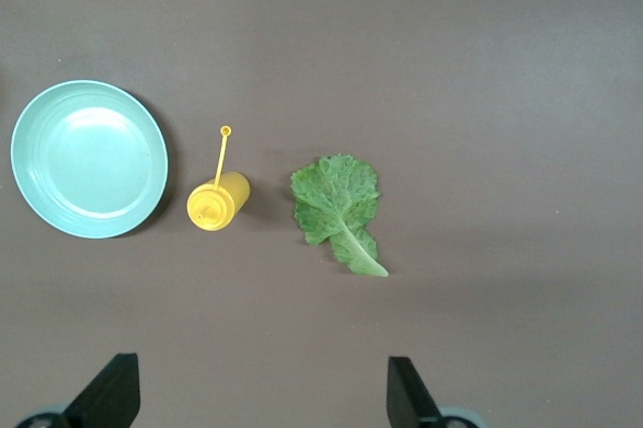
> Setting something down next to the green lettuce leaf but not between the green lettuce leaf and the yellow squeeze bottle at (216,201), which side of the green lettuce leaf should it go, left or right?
right
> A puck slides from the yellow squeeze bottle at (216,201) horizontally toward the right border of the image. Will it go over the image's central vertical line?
yes
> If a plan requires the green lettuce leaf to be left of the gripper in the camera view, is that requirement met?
no
